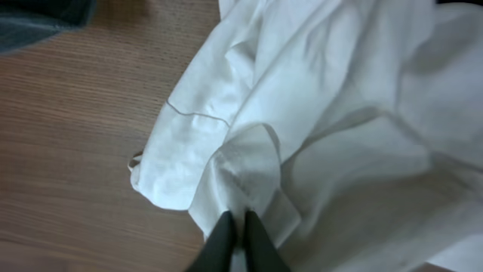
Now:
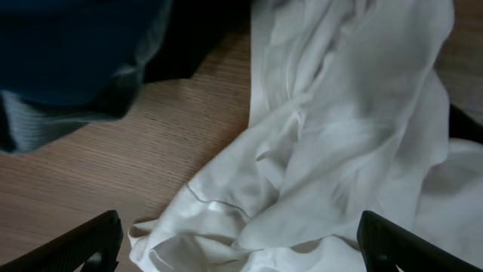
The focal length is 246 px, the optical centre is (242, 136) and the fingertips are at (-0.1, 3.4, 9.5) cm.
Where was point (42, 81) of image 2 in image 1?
out of view
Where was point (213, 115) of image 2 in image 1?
[185, 27]
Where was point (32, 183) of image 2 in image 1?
[33, 129]
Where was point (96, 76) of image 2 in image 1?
out of view
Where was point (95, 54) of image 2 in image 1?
out of view
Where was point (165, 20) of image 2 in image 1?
out of view
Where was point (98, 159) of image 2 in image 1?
[85, 95]
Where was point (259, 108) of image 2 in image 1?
[227, 5]
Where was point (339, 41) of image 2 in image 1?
out of view
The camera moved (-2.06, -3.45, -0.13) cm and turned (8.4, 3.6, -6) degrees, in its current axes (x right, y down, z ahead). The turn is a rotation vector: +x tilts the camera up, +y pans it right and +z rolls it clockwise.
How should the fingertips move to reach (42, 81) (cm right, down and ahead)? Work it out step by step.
In image 1: out of view, so can't triangulate
Depth: about 7.7 cm
Right of the camera = (x - centre x) * depth / focal length = (42 - 242) * 7.7 / 246 = -6.3 cm
Down from the camera = (y - centre y) * depth / focal length = (81 - 136) * 7.7 / 246 = -1.7 cm
Offset = (right, down, depth) - fingertips = (-6.3, -1.7, 7.7) - (-0.1, 3.4, 9.5) = (-6.2, -5.1, -1.8) cm
Is that point where the fingertips would close? no
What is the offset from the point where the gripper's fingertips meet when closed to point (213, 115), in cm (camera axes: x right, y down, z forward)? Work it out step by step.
In image 1: (185, 27)
Lens distortion: small
Without the rotation = (185, 27) rotated by (-8.4, -3.6, 6) degrees = (181, 61)
Shift in y = 61 - 115 = -54 px
Pixels from centre = 61 - 136 = -75 px
Depth = (focal length * move down - pixels from centre * move ahead) / shift = (246 * (-3.45) - (-75) * (-0.13)) / (-54) = (-848.7 - 9.75) / (-54) = -858.45 / (-54) = 15.9 cm
Right of the camera = (x - centre x) * depth / focal length = (213 - 242) * 15.9 / 246 = -1.9 cm
Down from the camera = (y - centre y) * depth / focal length = (115 - 136) * 15.9 / 246 = -1.4 cm
Offset = (right, down, depth) - fingertips = (-1.9, -1.4, 15.9) - (-0.1, 3.4, 9.5) = (-1.8, -4.8, 6.4) cm
Is that point where the fingertips would close? no
